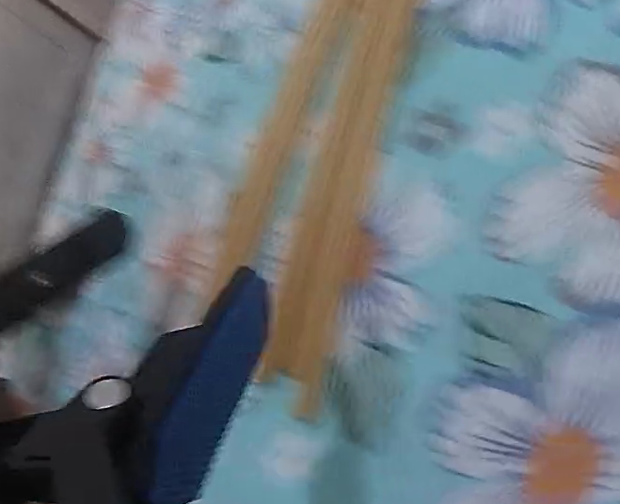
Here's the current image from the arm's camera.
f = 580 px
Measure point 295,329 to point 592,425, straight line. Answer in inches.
About 4 inches apart.
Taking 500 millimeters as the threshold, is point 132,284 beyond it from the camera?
no
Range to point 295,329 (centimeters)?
The camera is 17 centimeters from point 295,329.
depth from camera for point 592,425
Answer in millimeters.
It's roughly 114 millimeters from the lens.
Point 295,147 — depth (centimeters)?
It's roughly 20 centimeters from the lens.
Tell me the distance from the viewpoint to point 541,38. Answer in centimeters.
15 centimeters, roughly.
